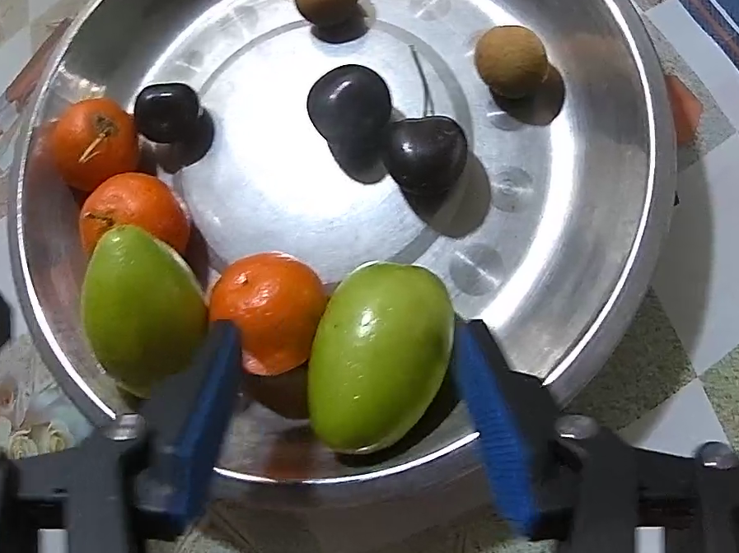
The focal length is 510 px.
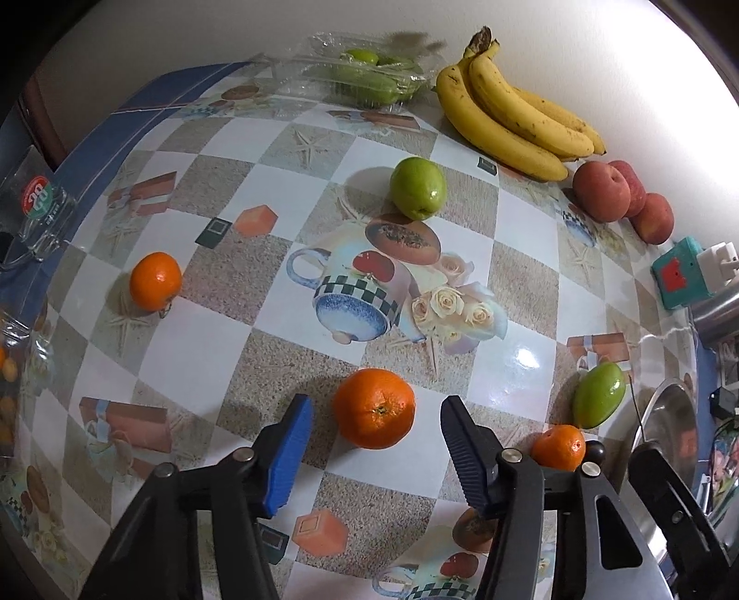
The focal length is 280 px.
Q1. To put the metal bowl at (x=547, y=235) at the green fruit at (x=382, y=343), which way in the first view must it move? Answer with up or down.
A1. down

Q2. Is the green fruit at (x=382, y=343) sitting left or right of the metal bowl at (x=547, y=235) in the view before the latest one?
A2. left

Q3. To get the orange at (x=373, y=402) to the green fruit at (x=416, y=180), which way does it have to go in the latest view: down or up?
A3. up

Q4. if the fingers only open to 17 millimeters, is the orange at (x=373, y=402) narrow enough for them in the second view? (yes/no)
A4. no

